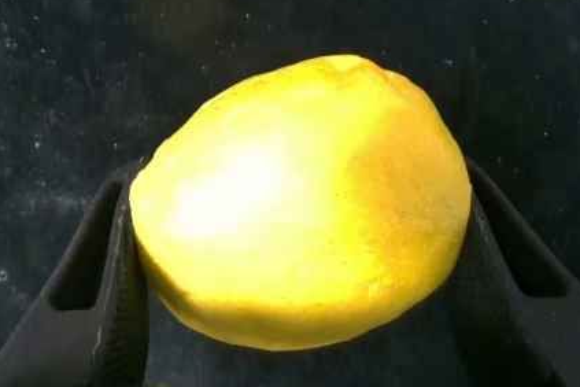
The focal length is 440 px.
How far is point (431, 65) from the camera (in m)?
0.141
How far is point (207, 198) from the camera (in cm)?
8.3
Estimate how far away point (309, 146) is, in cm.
8.0
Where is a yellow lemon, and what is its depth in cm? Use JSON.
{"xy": [300, 196], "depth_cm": 7.8}
